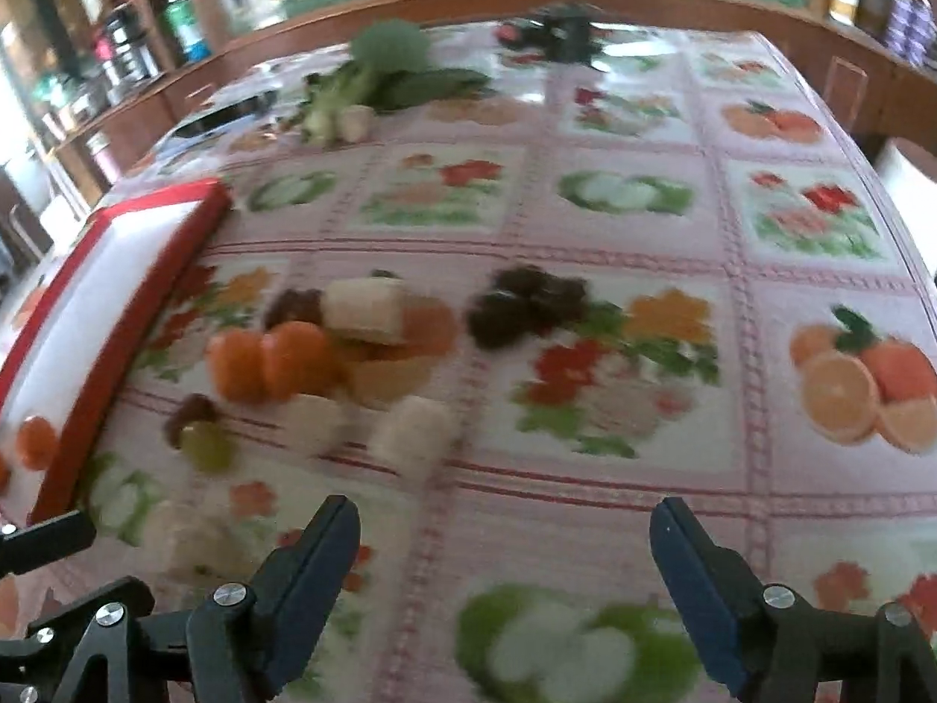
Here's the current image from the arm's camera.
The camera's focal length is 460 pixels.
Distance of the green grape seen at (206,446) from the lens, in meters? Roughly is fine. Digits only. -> 0.17
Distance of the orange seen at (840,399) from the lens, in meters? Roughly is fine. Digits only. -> 0.16
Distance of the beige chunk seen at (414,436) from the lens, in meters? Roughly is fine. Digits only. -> 0.16
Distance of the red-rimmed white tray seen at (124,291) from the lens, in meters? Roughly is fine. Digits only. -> 0.27
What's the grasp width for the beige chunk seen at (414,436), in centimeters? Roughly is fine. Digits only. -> 3
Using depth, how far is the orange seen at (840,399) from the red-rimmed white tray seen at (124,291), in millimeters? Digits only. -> 469
